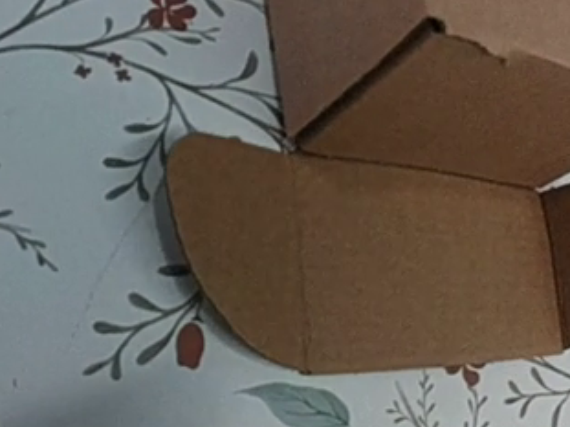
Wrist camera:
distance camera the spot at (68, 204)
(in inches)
5.4 inches
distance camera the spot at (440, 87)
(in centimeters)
14.1 centimeters
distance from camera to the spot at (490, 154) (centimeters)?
18.1 centimeters
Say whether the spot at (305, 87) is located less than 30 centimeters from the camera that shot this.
yes
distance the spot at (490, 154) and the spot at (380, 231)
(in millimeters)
42 millimeters
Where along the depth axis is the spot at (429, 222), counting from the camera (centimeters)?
18.4 centimeters
